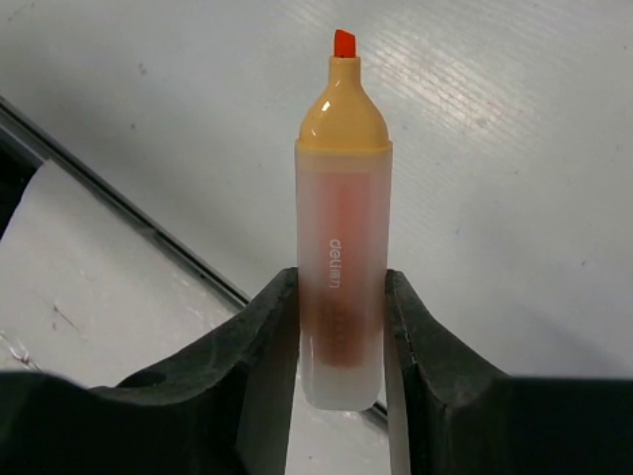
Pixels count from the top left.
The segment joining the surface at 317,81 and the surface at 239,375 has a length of 267 mm.
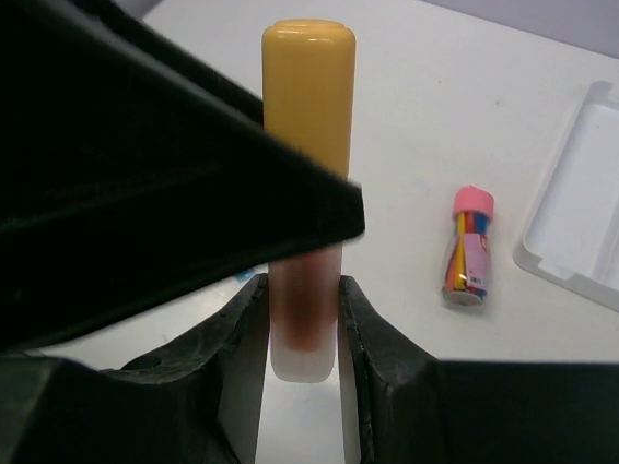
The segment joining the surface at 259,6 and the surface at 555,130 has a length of 487 mm.
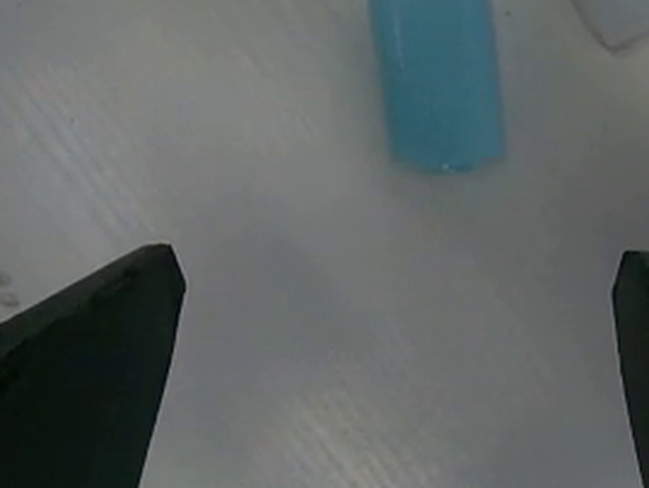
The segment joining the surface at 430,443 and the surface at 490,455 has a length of 15 mm.
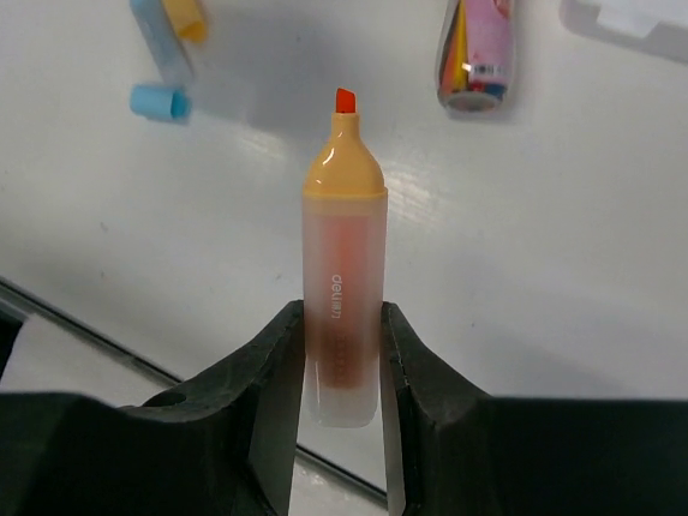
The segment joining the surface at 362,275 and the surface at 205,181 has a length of 275 mm.
